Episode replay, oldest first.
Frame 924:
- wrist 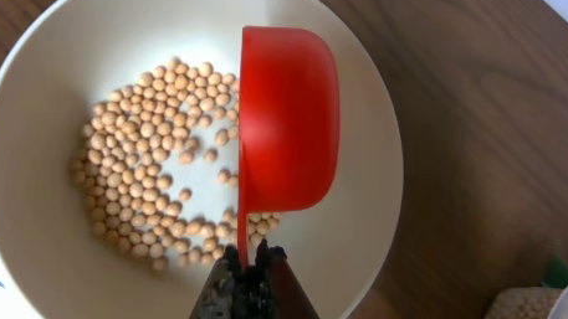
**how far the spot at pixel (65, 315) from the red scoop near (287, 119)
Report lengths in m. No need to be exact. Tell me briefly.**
Best guess: 0.11 m.

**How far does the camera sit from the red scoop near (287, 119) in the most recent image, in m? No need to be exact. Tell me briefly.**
Its depth is about 0.10 m.

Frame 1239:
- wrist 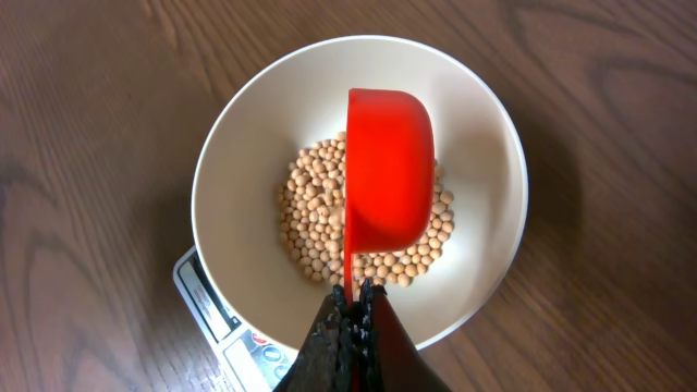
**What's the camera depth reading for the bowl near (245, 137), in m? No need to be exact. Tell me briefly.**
It's 0.21 m away.

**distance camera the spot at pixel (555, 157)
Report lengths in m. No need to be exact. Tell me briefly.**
0.26 m, roughly.

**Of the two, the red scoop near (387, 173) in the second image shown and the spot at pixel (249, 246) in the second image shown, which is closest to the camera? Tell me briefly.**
Pretty sure it's the red scoop near (387, 173) in the second image shown.

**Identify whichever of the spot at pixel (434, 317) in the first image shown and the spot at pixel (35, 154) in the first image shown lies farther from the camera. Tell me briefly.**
That's the spot at pixel (434, 317) in the first image shown.

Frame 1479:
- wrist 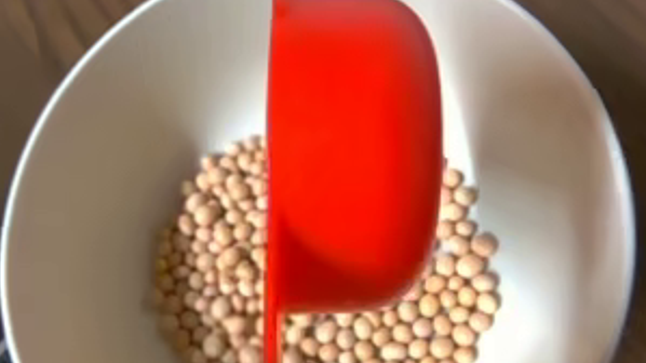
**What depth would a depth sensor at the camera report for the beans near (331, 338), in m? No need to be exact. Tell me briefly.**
About 0.23 m from the camera.

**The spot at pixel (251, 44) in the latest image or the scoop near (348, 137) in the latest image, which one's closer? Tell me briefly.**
The scoop near (348, 137) in the latest image is nearer the lens.

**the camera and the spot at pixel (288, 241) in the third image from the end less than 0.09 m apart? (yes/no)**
no

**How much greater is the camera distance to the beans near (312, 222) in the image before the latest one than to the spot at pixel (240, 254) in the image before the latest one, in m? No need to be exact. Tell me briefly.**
0.03 m farther.

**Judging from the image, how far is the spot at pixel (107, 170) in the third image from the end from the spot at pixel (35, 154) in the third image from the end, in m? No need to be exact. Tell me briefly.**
My estimate is 0.04 m.

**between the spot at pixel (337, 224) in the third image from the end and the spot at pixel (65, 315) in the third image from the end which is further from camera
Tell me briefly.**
The spot at pixel (337, 224) in the third image from the end, I'd say.

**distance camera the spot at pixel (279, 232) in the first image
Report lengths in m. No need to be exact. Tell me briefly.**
Close to 0.22 m.

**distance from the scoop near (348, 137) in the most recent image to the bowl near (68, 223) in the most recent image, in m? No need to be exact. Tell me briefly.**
Roughly 0.14 m in a straight line.

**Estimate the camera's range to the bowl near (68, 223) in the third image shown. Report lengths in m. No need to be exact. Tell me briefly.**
Roughly 0.21 m from the viewpoint.

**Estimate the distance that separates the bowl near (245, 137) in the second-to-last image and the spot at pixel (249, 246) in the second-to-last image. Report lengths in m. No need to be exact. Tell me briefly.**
It's about 0.07 m.

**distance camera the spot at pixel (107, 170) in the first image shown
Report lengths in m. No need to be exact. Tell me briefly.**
Looks like 0.19 m.

